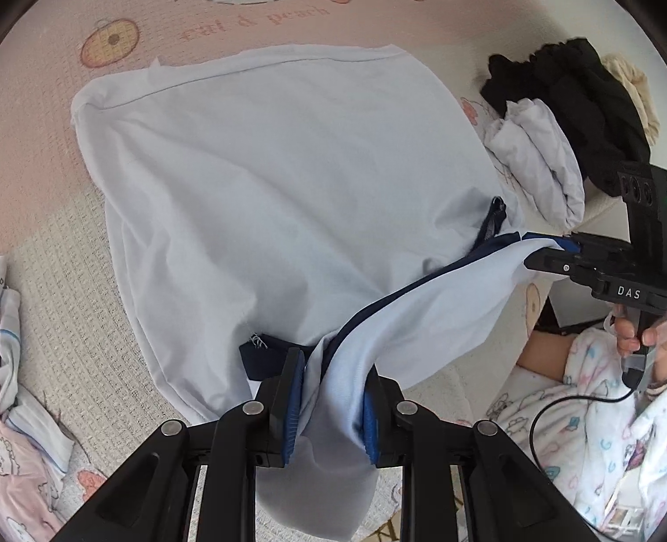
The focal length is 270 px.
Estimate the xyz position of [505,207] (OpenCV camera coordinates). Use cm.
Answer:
(17.4, -6.6, 22.9)

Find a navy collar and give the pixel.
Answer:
(396, 297)

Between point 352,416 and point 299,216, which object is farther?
point 299,216

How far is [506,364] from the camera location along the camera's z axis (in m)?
0.224

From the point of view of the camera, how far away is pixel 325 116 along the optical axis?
8.17 inches

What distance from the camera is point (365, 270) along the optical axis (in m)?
0.178

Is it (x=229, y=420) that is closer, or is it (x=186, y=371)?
(x=229, y=420)

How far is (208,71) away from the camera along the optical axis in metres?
0.176

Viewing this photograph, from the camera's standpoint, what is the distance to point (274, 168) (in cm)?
17.8

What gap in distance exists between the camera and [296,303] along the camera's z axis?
0.532 feet

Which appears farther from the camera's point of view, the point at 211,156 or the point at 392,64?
the point at 392,64

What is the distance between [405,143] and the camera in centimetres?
21.7

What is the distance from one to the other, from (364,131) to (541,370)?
37.2cm

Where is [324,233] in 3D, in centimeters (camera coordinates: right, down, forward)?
(-0.6, -2.5, 17.5)

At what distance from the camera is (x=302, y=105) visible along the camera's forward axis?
20.2cm

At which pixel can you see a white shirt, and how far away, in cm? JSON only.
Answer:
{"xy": [277, 182], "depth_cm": 17.5}

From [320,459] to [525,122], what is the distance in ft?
1.250

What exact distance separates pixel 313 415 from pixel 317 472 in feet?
0.105

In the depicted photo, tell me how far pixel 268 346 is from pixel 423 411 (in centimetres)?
9.6
